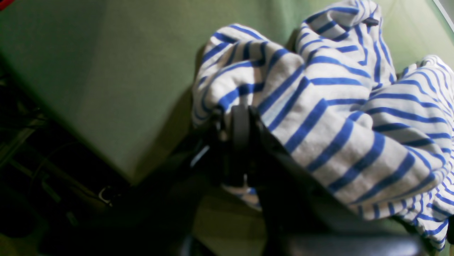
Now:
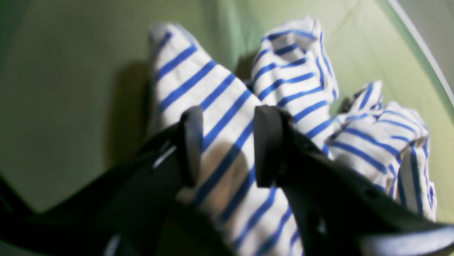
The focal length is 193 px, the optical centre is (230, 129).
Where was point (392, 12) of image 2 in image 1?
out of view
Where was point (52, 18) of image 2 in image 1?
[137, 16]
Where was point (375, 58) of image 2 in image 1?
[429, 42]
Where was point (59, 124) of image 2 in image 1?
[151, 108]
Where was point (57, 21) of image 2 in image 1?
[141, 19]
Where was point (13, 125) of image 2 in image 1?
[118, 109]
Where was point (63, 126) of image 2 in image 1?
[155, 110]
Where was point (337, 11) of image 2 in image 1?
out of view
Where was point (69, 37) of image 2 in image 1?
[152, 33]
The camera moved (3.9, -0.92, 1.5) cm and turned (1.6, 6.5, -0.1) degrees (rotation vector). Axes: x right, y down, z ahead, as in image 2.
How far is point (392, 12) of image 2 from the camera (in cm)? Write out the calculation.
In image 1: out of view, so can't triangulate
Estimated depth ≈ 45.1 cm
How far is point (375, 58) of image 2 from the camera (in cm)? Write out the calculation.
In image 1: (429, 42)
Lens distortion: too large to triangulate
Estimated depth ≈ 35.0 cm
